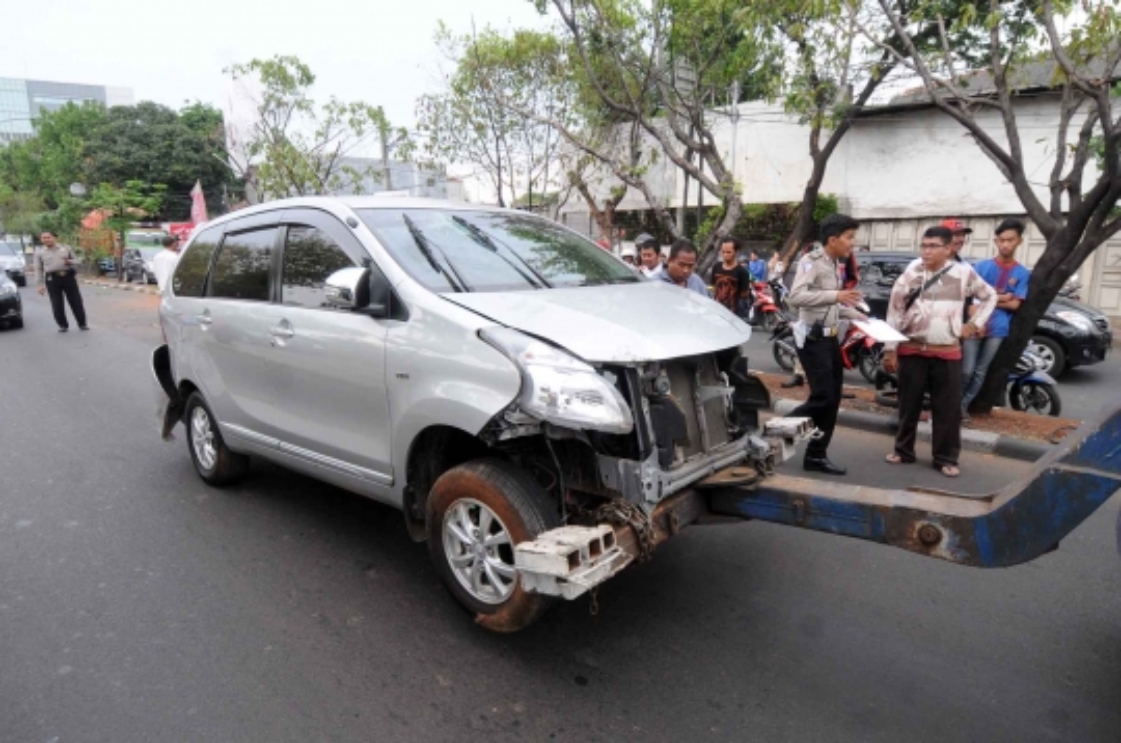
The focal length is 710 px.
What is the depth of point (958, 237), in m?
5.109
